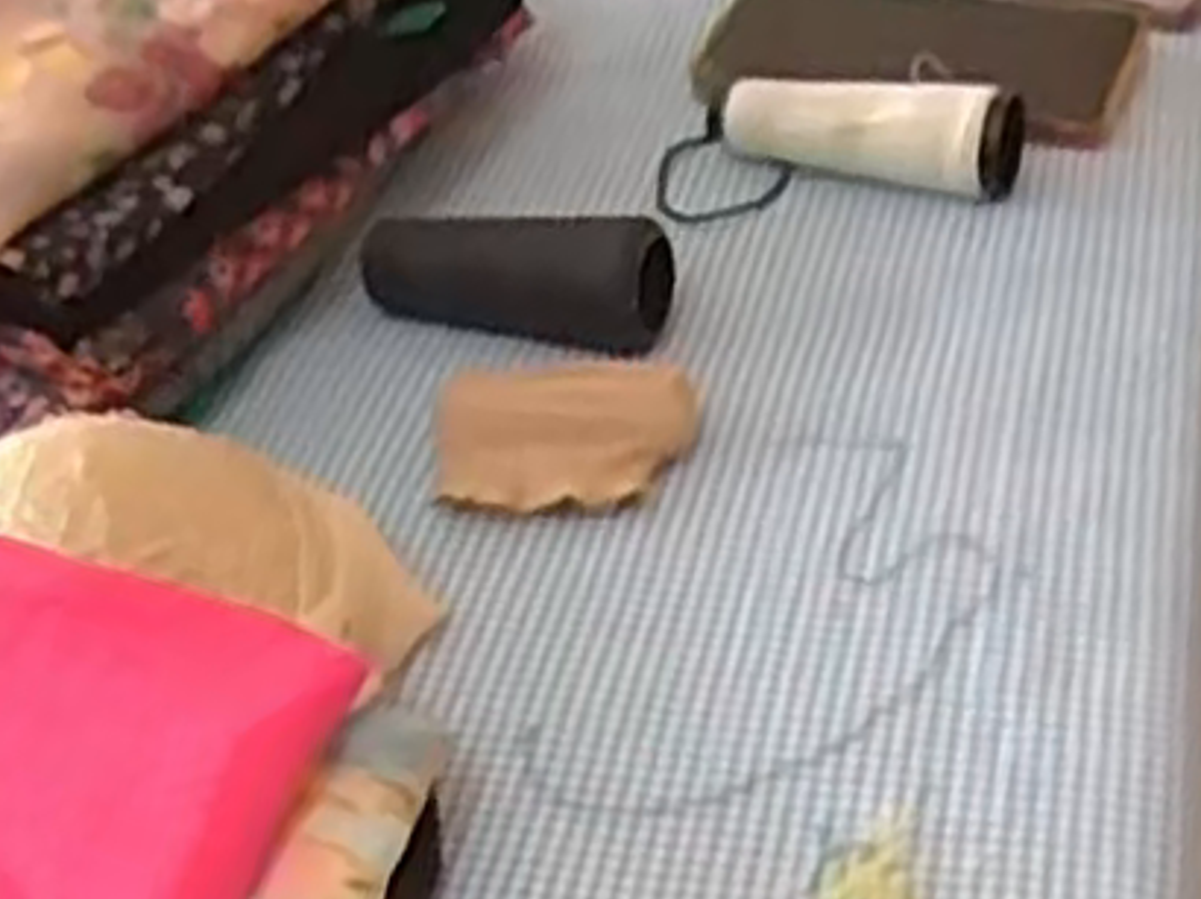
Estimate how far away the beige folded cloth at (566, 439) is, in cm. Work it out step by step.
Edge pixels: (434, 439), (699, 439)
True size ≈ 8.1 cm
Size in pixels = 699 - 434 = 265 px
Focal length ≈ 1920 px
Distance = focal length × true size / size in pixels = 1920 × 8.1 / 265 = 58.7 cm
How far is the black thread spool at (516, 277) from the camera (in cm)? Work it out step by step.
Edge pixels: (363, 289), (675, 285)
True size ≈ 10.5 cm
Size in pixels = √((675 - 363)² + (289 - 285)²) = 312 px
Distance = focal length × true size / size in pixels = 1920 × 10.5 / 312 = 64.6 cm
